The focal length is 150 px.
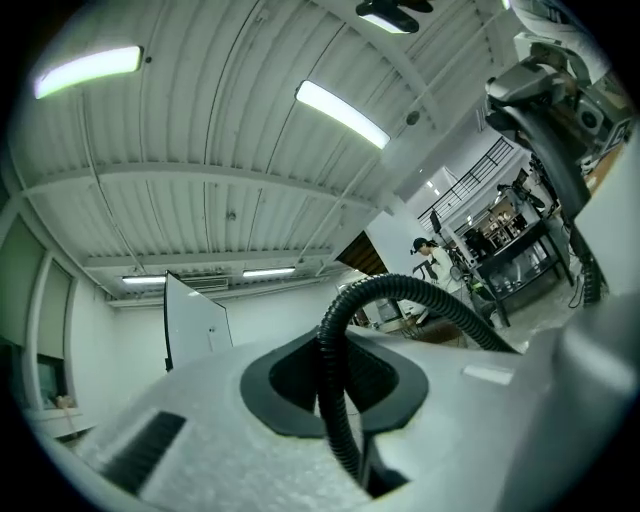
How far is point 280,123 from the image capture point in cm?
125.3

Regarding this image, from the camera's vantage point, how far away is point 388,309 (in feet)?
12.41

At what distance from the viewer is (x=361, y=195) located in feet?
8.93

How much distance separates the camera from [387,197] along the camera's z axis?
8.549ft

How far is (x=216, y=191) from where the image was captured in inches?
62.52

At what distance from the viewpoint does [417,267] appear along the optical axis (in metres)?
2.60

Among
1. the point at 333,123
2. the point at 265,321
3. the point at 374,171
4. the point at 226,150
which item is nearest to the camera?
the point at 226,150

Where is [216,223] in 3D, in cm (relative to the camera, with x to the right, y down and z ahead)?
(-164.1, -46.8, 197.9)

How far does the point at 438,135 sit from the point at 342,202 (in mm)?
2005

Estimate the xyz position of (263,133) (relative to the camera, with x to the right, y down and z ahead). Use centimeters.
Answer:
(-64.7, -127.6, 127.6)

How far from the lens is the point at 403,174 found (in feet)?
7.55

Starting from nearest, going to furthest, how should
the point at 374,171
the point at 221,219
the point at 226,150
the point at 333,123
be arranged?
1. the point at 226,150
2. the point at 333,123
3. the point at 221,219
4. the point at 374,171

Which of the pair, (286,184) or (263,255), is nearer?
(286,184)

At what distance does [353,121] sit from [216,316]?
245.5 cm

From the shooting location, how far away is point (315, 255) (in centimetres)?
368.5

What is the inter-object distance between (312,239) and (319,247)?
798 millimetres

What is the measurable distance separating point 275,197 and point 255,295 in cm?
290.2

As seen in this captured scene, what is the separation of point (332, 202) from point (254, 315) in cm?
333.4

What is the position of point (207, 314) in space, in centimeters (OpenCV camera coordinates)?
(-112.6, 57.9, 117.9)

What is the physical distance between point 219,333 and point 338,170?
2.57 m

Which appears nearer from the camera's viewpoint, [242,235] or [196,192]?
[196,192]

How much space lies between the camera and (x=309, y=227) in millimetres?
2990
